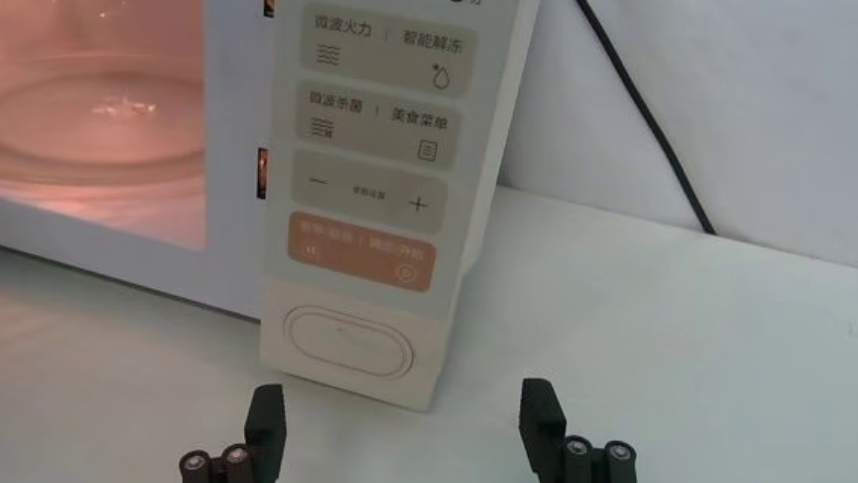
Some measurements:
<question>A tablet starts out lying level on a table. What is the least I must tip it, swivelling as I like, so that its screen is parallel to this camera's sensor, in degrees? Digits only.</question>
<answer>60</answer>
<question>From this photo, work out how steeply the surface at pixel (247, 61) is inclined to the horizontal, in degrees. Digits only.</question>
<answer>90</answer>
